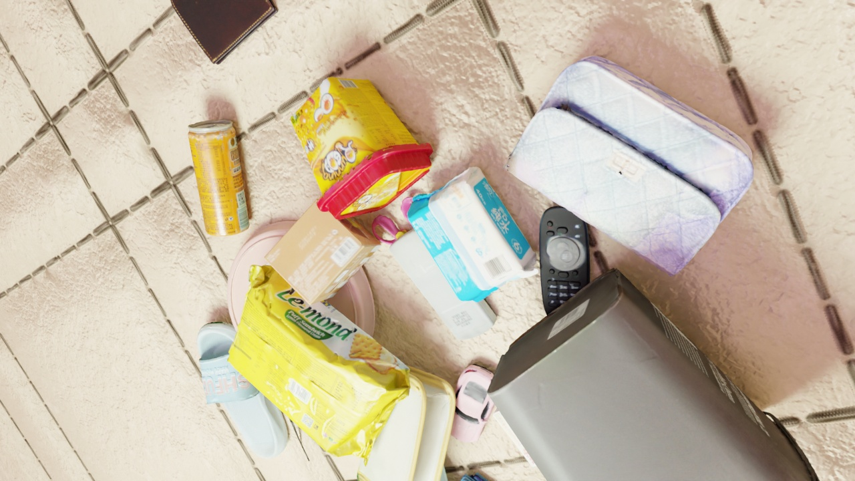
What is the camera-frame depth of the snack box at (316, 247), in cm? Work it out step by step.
Opposite edges: (359, 224), (296, 292)
Physical size across the line of sight ≈ 10.9 cm
Size in pixels = √((359 − 296)² + (292 − 224)²) = 93 px
Focal length ≈ 610 px
Depth = focal length × physical size ÷ size in pixels = 610 × 10.9 ÷ 93 = 71.5 cm
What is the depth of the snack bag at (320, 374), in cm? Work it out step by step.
Opposite edges: (250, 268), (407, 395)
Physical size across the line of sight ≈ 24.9 cm
Size in pixels = √((407 − 250)² + (395 − 268)²) = 202 px
Depth = focal length × physical size ÷ size in pixels = 610 × 24.9 ÷ 202 = 75.2 cm
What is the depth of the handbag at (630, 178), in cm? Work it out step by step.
Opposite edges: (542, 104), (727, 216)
Physical size across the line of sight ≈ 19.8 cm
Size in pixels = √((727 − 542)² + (216 − 104)²) = 216 px
Depth = focal length × physical size ÷ size in pixels = 610 × 19.8 ÷ 216 = 55.9 cm
